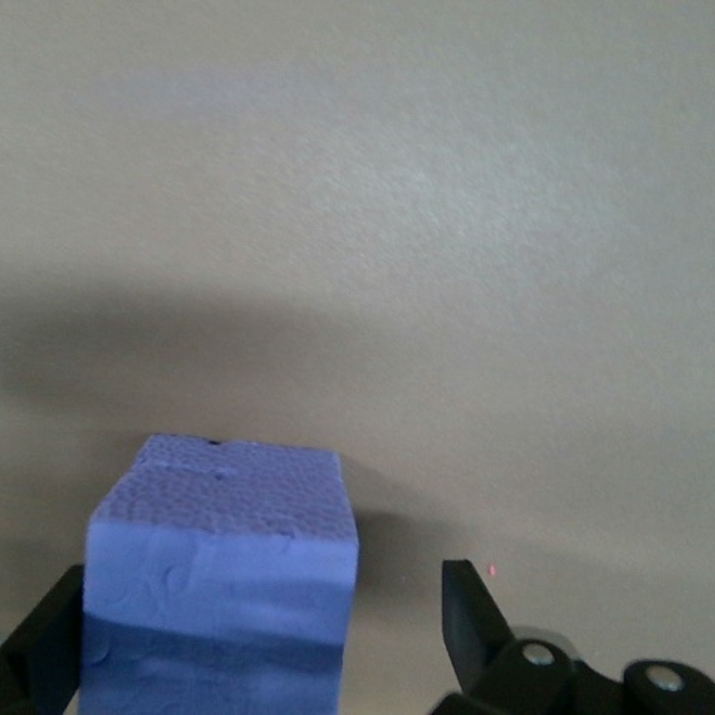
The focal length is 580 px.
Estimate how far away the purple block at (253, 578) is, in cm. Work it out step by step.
Real size ≈ 5.8 cm
Edges: (86, 573), (354, 581)
Size in the image = sqrt((354 - 86)^2 + (581 - 573)^2) = 268 px
Distance = focal length * real size / size in the image = 580 * 5.8 / 268 = 12.6 cm
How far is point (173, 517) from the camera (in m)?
0.127
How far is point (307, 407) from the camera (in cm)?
17.5
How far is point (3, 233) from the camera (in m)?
0.163
